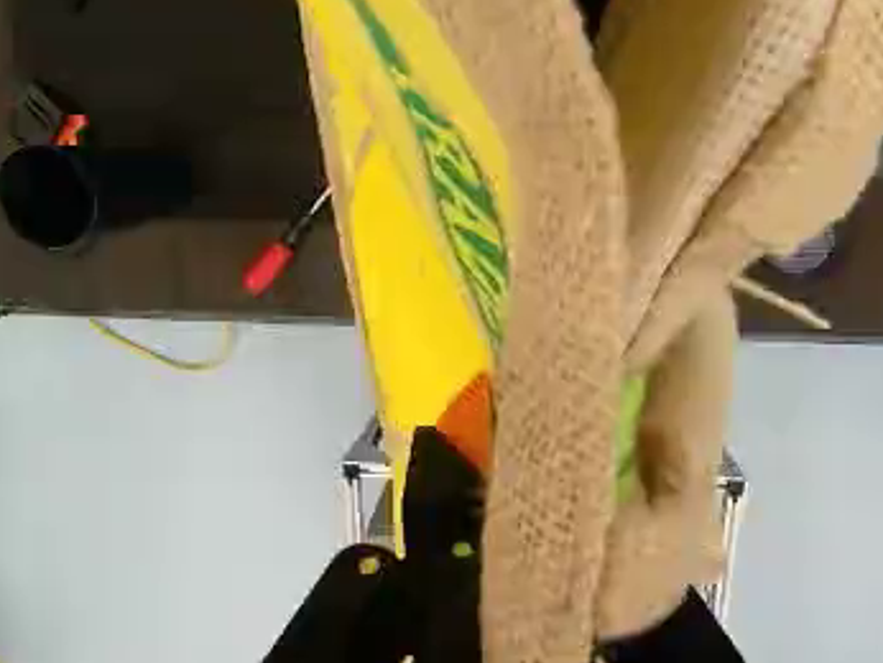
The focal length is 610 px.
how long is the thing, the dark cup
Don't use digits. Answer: one hundred seventy-eight millimetres
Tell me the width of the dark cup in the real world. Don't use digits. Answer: seventy-three millimetres
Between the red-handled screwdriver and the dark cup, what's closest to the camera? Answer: the dark cup
